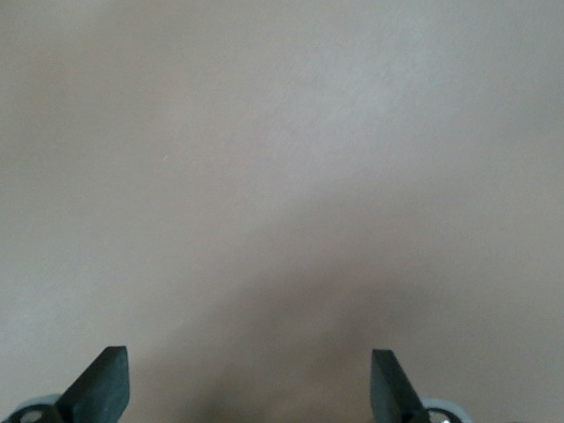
Q: the depth at point (264, 260)?
A: ~40.6cm.
Q: Checking: how far is point (234, 348) from point (135, 16)?
A: ~34.0cm.
Q: How far is point (234, 348) from me, looking through this camera?
A: ~42.1cm.
